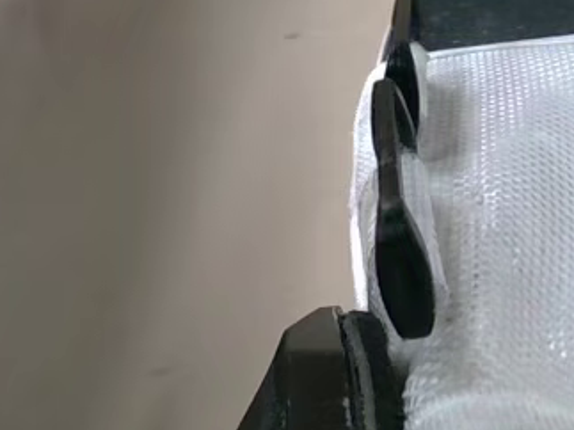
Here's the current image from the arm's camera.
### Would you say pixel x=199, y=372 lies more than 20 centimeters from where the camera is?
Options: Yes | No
No

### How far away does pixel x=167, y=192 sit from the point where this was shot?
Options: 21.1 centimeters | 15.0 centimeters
15.0 centimeters

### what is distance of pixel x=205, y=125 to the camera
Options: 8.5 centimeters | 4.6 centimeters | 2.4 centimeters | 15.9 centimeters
15.9 centimeters

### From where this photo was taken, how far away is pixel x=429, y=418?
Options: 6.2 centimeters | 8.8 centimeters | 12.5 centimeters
6.2 centimeters

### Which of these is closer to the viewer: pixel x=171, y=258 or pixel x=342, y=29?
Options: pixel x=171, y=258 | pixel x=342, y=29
pixel x=171, y=258

